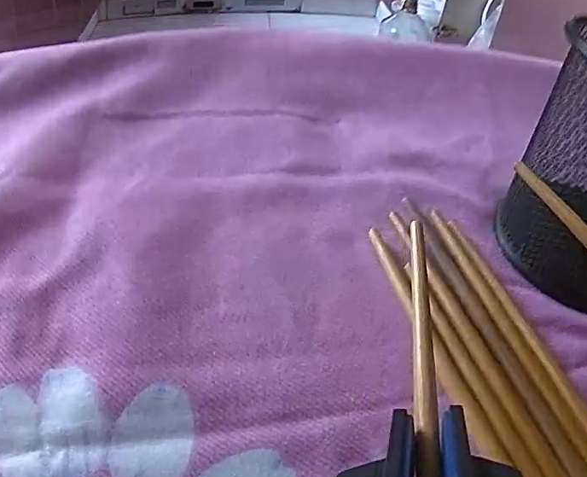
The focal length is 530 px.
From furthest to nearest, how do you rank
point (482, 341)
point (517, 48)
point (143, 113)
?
point (517, 48) > point (143, 113) > point (482, 341)

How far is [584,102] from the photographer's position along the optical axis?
151 mm

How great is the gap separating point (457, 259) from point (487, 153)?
0.287ft

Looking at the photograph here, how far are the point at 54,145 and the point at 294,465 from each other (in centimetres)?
18.4

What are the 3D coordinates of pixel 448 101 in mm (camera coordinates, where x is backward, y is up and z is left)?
(-285, 80, -85)

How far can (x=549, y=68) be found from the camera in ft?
1.06

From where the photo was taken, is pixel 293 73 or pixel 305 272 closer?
pixel 305 272

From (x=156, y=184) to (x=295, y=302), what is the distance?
8.4cm

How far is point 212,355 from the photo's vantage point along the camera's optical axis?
16.2 cm

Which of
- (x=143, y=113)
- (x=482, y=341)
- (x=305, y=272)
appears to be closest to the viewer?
(x=482, y=341)

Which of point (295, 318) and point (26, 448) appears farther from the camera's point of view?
point (295, 318)

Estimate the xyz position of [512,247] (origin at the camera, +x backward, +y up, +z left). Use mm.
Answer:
(-201, -3, -89)

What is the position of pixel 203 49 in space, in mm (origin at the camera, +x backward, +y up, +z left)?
(-287, 108, 56)

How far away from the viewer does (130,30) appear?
6.726 feet

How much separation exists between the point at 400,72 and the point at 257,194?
0.14 m

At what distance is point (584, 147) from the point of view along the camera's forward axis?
6.19 inches

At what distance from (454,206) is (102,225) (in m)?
0.15

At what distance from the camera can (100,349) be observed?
0.526 ft

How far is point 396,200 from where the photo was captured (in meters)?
0.22

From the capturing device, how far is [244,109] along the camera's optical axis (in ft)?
0.85

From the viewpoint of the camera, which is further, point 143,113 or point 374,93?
point 374,93

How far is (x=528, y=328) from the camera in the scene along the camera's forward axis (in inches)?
6.75

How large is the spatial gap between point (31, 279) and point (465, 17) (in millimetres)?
1762
